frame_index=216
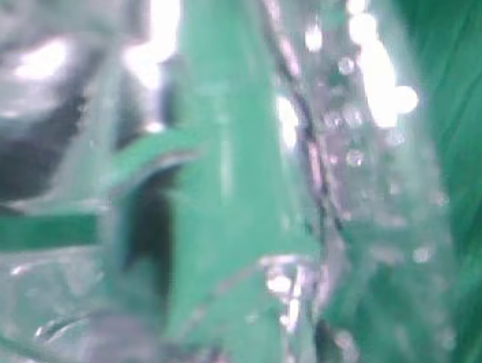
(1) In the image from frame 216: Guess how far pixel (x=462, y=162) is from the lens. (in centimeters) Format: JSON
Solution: {"estimate_cm": 39.2}
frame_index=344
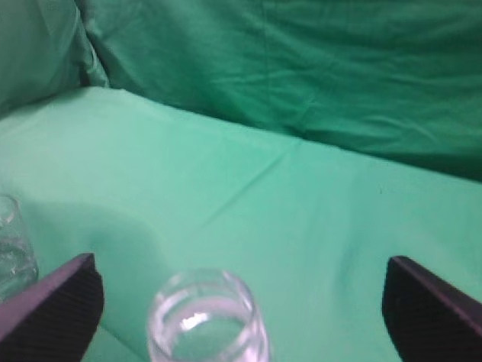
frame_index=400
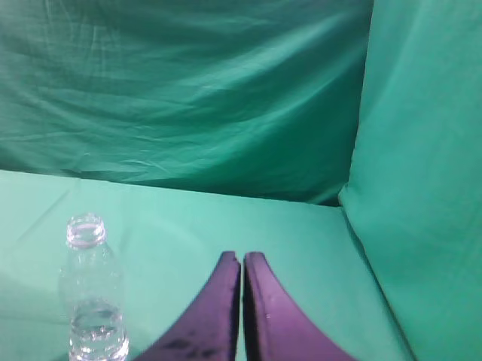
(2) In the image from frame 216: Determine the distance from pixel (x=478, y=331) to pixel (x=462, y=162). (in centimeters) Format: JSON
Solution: {"estimate_cm": 9.3}
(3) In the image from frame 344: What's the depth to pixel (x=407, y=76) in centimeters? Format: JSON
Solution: {"estimate_cm": 42.5}
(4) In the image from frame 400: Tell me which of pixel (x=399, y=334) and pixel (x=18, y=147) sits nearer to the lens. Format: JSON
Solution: {"estimate": "pixel (x=399, y=334)"}
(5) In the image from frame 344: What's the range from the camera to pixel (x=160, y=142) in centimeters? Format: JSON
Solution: {"estimate_cm": 58.7}
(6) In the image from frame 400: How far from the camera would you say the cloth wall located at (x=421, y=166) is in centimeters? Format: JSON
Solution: {"estimate_cm": 42.1}
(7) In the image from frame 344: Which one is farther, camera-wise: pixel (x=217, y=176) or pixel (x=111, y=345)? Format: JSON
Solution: {"estimate": "pixel (x=217, y=176)"}
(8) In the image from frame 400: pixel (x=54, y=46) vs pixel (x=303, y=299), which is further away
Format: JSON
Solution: {"estimate": "pixel (x=54, y=46)"}
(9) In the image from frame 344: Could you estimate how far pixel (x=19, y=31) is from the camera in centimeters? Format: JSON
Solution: {"estimate_cm": 70.3}
